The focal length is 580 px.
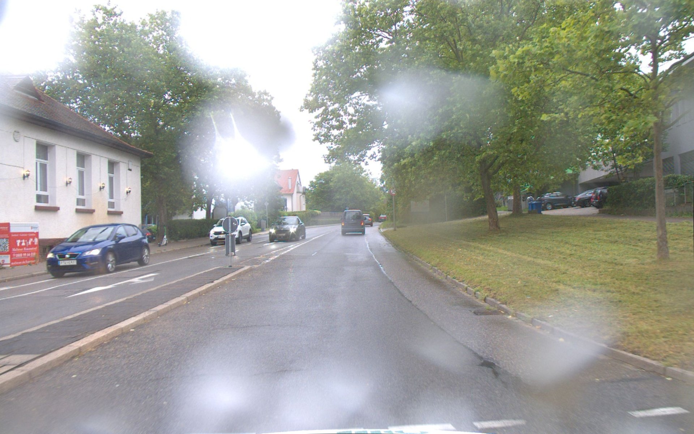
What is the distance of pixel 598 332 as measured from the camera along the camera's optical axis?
712 cm

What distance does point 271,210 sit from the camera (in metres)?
70.6

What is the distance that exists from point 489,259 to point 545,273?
11.6 feet

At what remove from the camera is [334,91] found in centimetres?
2855

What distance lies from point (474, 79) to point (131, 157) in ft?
64.3

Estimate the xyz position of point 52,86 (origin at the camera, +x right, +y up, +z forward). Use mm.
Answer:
(-18182, 7329, 35418)

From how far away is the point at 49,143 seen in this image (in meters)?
23.4

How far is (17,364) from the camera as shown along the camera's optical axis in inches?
219

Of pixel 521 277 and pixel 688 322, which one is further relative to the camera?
pixel 521 277

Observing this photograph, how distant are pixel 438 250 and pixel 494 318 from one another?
1189 cm

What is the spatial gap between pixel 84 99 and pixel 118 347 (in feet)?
98.6

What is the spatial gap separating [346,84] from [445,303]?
54.9 ft

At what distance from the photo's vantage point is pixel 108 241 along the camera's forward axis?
18024 mm

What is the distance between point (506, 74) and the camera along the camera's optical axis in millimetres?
11335

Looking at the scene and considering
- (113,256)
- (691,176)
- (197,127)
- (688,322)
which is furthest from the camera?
(197,127)

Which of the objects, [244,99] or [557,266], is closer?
[557,266]

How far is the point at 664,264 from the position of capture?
38.5 feet

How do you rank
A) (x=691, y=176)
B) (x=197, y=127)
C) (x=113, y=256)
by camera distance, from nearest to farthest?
(x=113, y=256) → (x=691, y=176) → (x=197, y=127)

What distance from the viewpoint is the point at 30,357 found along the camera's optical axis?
18.9 feet

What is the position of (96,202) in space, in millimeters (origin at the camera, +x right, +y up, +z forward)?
(-11971, 476, 27278)

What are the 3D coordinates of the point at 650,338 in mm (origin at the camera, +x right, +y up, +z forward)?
(3272, -1312, 6416)

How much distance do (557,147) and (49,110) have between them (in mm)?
22939

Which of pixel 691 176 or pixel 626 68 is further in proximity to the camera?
pixel 691 176
